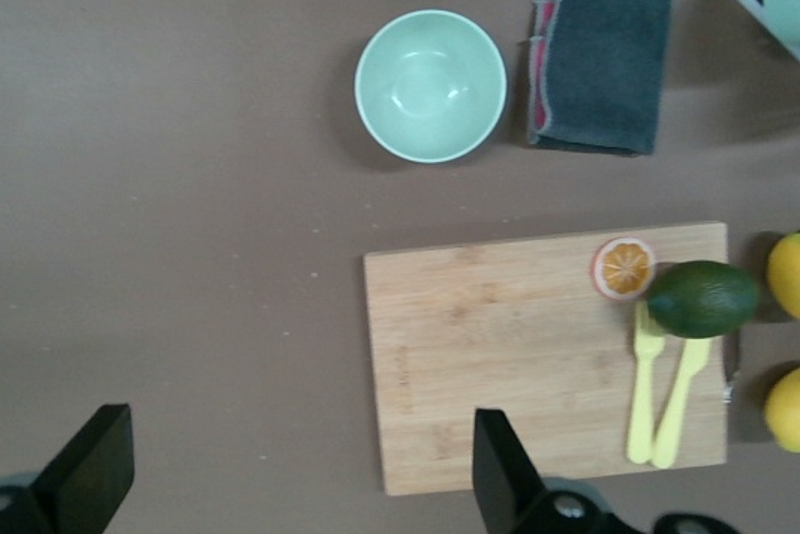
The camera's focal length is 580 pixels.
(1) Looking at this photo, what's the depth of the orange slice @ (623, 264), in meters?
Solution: Somewhere near 0.522 meters.
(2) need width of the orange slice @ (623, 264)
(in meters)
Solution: Around 0.056 meters across.
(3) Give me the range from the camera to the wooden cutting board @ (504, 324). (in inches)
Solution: About 21.0 inches.
